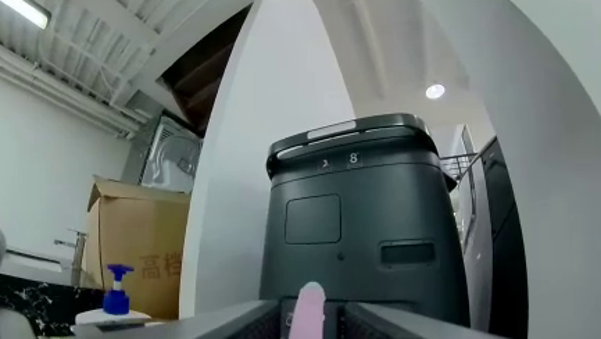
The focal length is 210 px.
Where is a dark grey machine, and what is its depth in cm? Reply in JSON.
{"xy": [356, 213], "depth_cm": 48.5}
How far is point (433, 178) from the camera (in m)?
0.466
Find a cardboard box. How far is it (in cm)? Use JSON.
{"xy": [142, 246], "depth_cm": 60.6}
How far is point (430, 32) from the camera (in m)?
3.413
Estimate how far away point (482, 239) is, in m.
0.581
